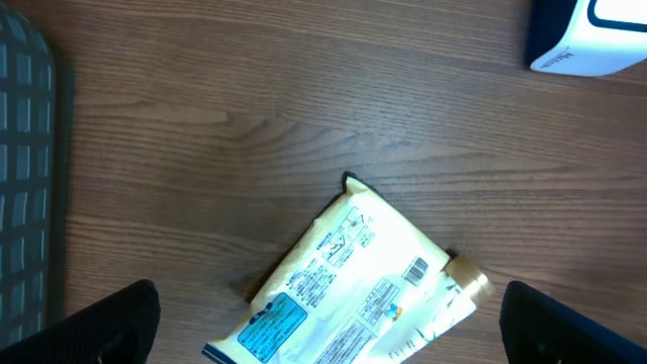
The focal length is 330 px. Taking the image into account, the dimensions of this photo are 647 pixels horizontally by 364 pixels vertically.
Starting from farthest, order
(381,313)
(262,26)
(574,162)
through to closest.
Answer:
(574,162)
(262,26)
(381,313)

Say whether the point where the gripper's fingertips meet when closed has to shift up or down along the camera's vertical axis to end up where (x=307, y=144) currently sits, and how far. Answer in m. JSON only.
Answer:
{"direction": "up", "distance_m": 0.073}

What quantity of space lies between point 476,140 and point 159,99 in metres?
0.327

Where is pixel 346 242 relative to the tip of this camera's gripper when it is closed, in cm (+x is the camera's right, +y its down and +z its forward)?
(2.2, 2.4, 22.7)

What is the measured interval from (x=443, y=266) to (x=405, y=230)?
0.169ft

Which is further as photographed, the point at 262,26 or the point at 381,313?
the point at 262,26

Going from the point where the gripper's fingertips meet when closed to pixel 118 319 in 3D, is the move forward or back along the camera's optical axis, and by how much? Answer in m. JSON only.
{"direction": "back", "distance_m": 0.020}

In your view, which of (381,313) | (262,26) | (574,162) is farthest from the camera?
(574,162)

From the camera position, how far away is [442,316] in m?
0.305

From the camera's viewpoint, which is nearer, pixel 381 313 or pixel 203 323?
pixel 381 313

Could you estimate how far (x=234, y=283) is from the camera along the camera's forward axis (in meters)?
0.341

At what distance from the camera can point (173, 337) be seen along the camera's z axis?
342 millimetres

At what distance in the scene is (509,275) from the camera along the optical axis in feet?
1.171

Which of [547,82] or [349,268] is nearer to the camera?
[349,268]

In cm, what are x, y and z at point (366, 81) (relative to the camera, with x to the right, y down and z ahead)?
(4.2, -10.3, 33.4)

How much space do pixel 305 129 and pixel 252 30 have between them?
0.363 ft

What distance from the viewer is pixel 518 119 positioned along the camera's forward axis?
1.132 ft

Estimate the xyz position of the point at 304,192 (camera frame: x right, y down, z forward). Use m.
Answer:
(-0.020, 0.010, 0.338)

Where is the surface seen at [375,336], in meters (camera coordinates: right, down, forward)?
(0.047, 0.142, 0.303)

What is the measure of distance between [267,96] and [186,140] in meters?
0.092

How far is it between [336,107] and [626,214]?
0.341 meters

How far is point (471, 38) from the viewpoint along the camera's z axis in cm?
33.6

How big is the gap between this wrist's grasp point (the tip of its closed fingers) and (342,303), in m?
0.227

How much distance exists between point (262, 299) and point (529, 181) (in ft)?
0.995

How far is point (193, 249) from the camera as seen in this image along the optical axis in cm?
33.6

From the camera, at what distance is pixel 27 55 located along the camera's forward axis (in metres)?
0.246

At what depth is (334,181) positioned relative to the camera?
0.339m
